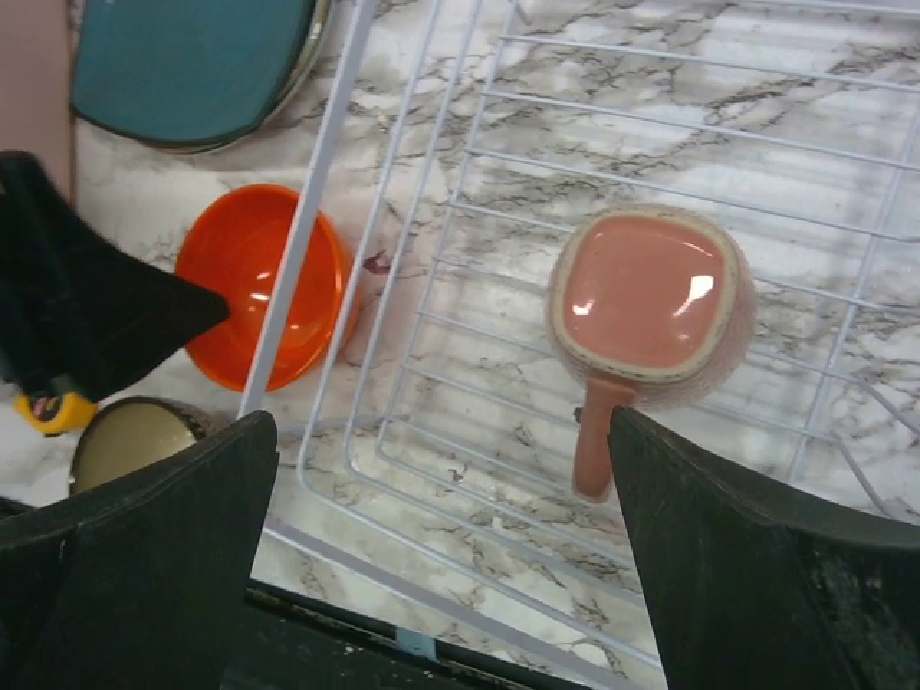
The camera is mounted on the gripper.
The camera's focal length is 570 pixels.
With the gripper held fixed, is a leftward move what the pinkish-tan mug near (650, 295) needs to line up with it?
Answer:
Yep
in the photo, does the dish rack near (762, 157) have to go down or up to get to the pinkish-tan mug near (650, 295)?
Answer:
Down
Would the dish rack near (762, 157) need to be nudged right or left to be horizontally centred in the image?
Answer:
Left
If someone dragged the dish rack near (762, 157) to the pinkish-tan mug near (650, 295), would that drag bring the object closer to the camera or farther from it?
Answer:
Closer
